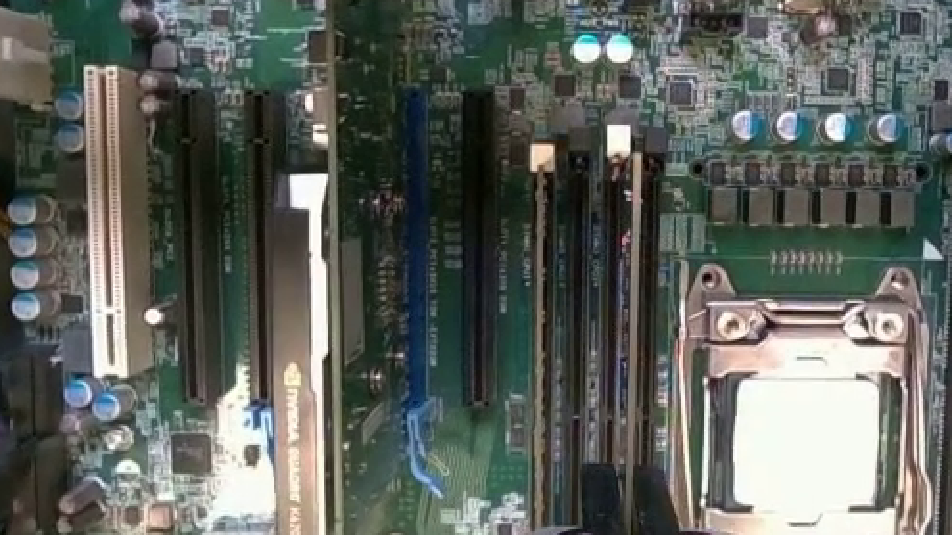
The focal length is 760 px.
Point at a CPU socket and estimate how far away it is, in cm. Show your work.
Position in the image: (810, 428)
Edge pixels: (701, 415), (924, 415)
Size in the image = 924 - 701 = 223 px
Real size: about 6.8 cm
Distance from the camera = focal length * real size / size in the image = 760 * 6.8 / 223 = 23.2 cm
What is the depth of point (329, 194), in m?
0.152
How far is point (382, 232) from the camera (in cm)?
18.3
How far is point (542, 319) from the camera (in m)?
0.212
